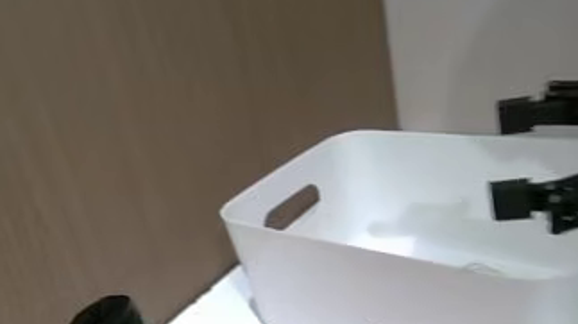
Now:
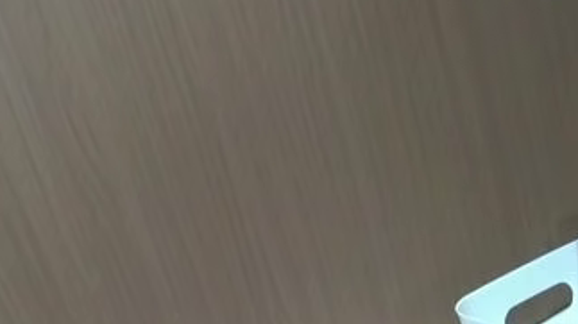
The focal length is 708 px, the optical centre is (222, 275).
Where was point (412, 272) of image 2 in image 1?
[172, 181]
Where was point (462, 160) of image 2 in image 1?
[212, 65]
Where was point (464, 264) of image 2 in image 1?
[218, 170]
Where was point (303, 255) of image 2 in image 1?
[62, 167]
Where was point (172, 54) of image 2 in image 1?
out of view
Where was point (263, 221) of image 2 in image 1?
[17, 130]
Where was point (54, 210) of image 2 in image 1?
out of view
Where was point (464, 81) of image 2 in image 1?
out of view
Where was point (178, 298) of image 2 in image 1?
out of view
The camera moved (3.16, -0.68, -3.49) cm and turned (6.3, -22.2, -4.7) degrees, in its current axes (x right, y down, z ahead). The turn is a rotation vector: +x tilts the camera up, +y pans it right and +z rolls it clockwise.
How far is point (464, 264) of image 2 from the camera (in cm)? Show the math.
Match in image 1: (218, 170)
Lens distortion: small
With the camera's turn undone = (218, 170) rotated by (-6.3, 22.2, 4.7) degrees = (511, 256)
Parallax in x = 511 − 464 = 47 px
Pixels from centre = 511 − 222 = 289 px
Depth = (focal length × move right − pixels from centre × move ahead) ÷ parallax = (708 × 3.16 − 289 × (-3.49)) ÷ 47 = (2237.28 − (-1008.61)) ÷ 47 = 3245.89 ÷ 47 = 69.1 cm
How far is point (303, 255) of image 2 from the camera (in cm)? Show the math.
Match in image 1: (62, 167)
Lens distortion: small
With the camera's turn undone = (62, 167) rotated by (-6.3, 22.2, 4.7) degrees = (346, 246)
Parallax in x = 346 − 303 = 43 px
Pixels from centre = 346 − 222 = 124 px
Depth = (focal length × move right − pixels from centre × move ahead) ÷ parallax = (708 × 3.16 − 124 × (-3.49)) ÷ 43 = (2237.28 − (-432.76)) ÷ 43 = 2670.04 ÷ 43 = 62.1 cm
